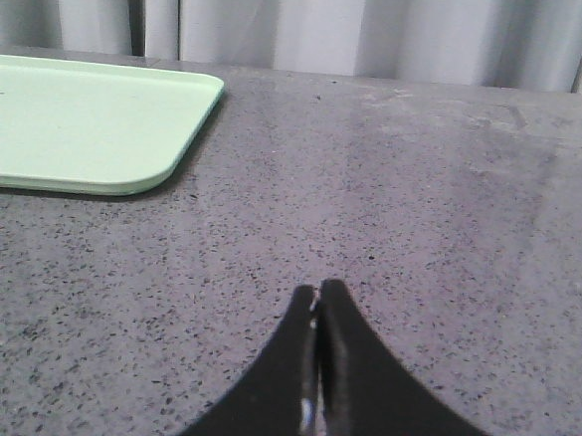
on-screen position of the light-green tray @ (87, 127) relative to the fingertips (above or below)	Above.
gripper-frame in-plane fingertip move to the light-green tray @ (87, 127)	19.1 centimeters left, 2.6 centimeters down.
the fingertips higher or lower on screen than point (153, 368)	Higher.
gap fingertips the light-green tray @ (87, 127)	35.1 centimeters.
